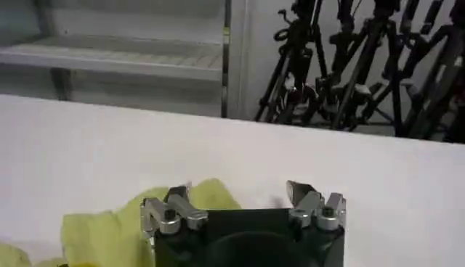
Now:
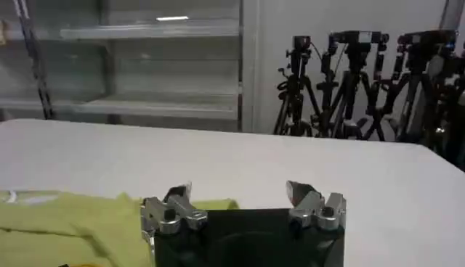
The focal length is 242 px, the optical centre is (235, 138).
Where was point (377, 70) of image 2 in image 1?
[406, 19]
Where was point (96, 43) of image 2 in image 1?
out of view
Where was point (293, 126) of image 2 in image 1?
[294, 92]
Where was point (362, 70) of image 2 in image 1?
[390, 17]
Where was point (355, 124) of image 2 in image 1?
[368, 90]
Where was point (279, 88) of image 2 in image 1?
[276, 38]
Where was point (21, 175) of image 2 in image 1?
out of view
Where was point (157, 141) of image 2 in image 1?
[75, 137]
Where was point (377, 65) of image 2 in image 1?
[408, 12]
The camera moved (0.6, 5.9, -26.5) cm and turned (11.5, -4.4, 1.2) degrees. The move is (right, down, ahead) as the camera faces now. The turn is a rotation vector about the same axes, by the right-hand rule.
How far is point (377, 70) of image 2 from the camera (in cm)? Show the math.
In image 1: (406, 19)
Lens distortion: small
With the camera's turn undone = (406, 19) rotated by (-11.5, 4.4, -1.2) degrees = (419, 66)
Parallax in x = 419 - 377 = 42 px
Pixels from centre = 419 - 235 = 184 px
Depth = (focal length * move right - pixels from centre * move ahead) / parallax = (242 * 0.6 - 184 * (-26.5)) / 42 = (145.2 - (-4876)) / 42 = 5021.2 / 42 = 119.6 cm
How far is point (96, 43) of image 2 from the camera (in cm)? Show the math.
In image 1: out of view, so can't triangulate
Depth ~ 142.0 cm
